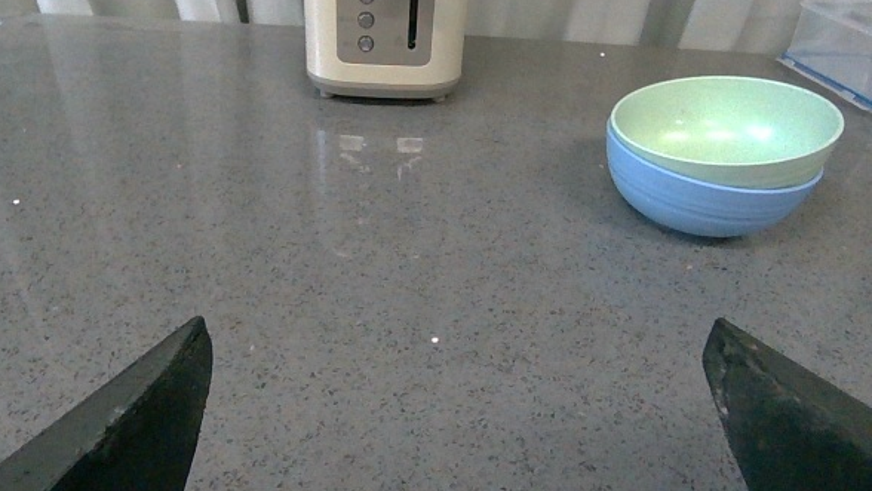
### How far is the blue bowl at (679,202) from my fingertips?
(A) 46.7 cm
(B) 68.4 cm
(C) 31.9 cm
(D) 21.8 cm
(C) 31.9 cm

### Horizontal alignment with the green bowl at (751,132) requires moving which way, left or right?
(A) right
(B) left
(A) right

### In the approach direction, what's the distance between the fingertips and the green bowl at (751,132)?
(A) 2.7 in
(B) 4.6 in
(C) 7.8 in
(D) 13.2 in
(D) 13.2 in

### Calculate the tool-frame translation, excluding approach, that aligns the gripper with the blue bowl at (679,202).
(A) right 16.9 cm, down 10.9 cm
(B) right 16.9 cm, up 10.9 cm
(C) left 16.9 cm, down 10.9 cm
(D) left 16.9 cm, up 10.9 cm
(A) right 16.9 cm, down 10.9 cm

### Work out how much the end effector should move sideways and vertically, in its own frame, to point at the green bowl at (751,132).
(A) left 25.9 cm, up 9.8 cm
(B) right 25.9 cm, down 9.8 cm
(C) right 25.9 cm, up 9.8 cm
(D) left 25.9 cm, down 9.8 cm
(B) right 25.9 cm, down 9.8 cm

